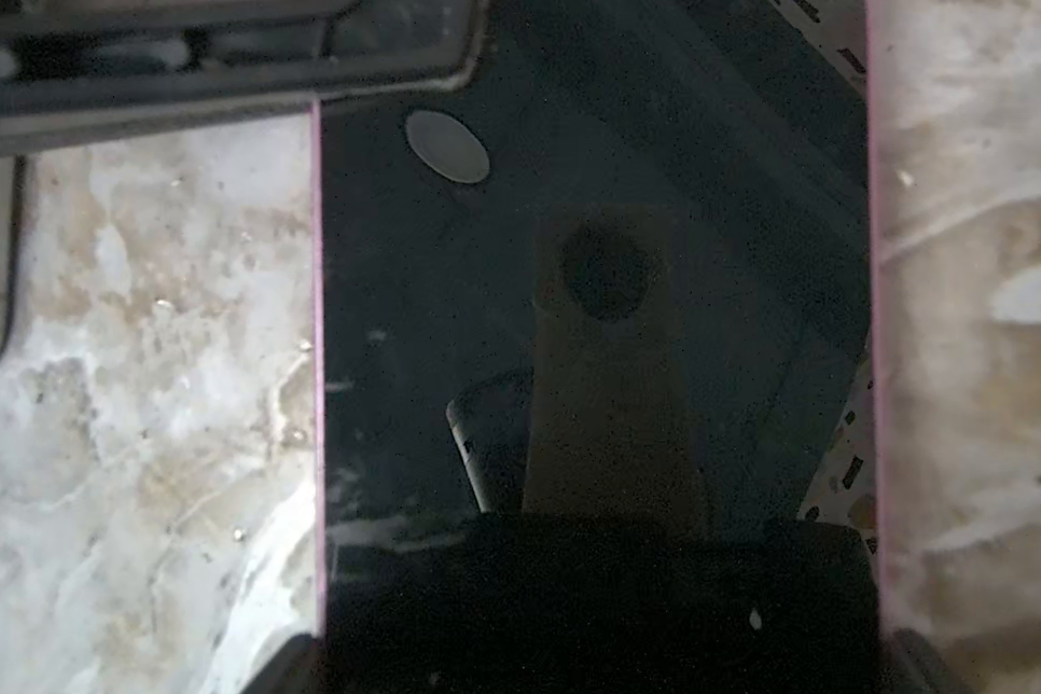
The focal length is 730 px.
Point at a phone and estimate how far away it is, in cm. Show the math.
Pixel: (601, 444)
Endpoints: (322, 416), (873, 412)
Size in pixels = √((873 - 322)² + (416 - 412)²) = 551 px
Actual size ≈ 7.5 cm
Distance from the camera = focal length · actual size / size in pixels = 730 · 7.5 / 551 = 9.9 cm
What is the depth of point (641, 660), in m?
0.09
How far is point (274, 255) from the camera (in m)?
0.12
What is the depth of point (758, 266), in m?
0.10
